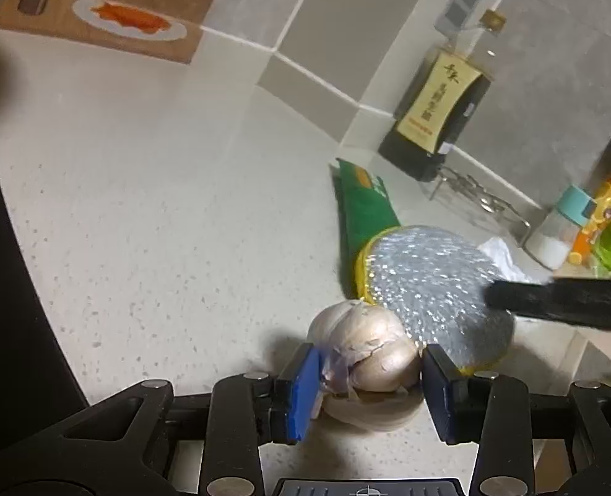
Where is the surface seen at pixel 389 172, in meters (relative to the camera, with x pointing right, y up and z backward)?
(0.111, 0.100, -0.602)

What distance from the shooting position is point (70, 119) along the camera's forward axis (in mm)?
300

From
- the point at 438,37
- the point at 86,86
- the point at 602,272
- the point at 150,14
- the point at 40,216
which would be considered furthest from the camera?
the point at 602,272

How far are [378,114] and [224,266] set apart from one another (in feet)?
1.50

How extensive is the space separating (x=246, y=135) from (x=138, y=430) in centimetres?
40.2

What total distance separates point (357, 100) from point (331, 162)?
14.8 centimetres

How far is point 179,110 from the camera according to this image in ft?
1.40

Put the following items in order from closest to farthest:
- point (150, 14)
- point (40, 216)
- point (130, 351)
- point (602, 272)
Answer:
point (130, 351) < point (40, 216) < point (150, 14) < point (602, 272)

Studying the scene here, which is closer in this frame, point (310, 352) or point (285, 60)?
point (310, 352)

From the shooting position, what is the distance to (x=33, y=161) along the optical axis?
0.771ft

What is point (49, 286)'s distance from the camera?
170 millimetres

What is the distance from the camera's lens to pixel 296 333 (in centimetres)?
22.5

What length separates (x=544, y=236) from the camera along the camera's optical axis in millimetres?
580

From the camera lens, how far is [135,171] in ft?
0.94

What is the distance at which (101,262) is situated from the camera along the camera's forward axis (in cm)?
19.9

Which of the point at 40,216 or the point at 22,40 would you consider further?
the point at 22,40

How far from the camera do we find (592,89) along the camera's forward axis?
57.4 cm

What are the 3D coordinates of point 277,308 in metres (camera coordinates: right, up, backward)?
(-0.014, -0.031, -0.235)

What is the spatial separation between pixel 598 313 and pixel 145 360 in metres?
0.20

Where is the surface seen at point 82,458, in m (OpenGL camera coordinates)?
(-0.039, -0.035, -0.067)

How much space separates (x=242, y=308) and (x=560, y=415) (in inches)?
6.44

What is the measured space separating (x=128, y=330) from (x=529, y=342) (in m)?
0.31

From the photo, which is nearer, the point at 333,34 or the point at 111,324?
the point at 111,324
